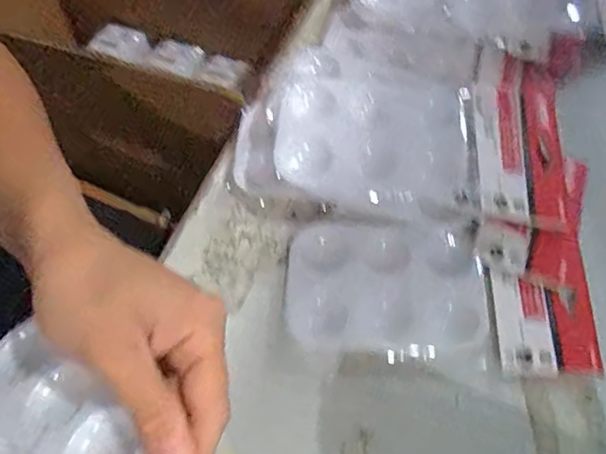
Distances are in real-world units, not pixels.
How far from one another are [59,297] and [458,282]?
8.93 inches

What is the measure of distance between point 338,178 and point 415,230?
0.199ft

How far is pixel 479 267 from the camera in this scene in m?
0.34

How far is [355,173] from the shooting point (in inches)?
13.88

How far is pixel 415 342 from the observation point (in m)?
0.32

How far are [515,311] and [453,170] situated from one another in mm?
98

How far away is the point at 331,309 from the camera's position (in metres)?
0.33

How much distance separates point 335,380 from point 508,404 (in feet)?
0.34

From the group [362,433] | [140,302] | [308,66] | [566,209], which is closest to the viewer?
[140,302]

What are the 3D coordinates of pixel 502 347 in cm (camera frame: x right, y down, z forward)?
(12.1, 7.3, 32.2)

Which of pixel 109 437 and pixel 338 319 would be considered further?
pixel 338 319

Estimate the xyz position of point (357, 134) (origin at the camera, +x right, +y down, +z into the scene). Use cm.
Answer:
(3.6, -6.1, 35.7)

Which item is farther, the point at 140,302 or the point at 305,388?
the point at 305,388

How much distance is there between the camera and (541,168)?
369 mm

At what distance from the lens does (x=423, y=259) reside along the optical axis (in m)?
0.35

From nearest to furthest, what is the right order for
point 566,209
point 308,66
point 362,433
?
1. point 362,433
2. point 566,209
3. point 308,66

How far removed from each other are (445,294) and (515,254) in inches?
2.10

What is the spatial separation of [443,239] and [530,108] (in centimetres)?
12.4

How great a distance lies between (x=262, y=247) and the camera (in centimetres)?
37.1

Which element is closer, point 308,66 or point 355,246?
point 355,246

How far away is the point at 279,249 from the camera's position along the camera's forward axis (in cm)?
36.9

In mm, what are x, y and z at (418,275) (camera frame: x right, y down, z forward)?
(73, 31, 342)

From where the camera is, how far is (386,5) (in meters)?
0.45
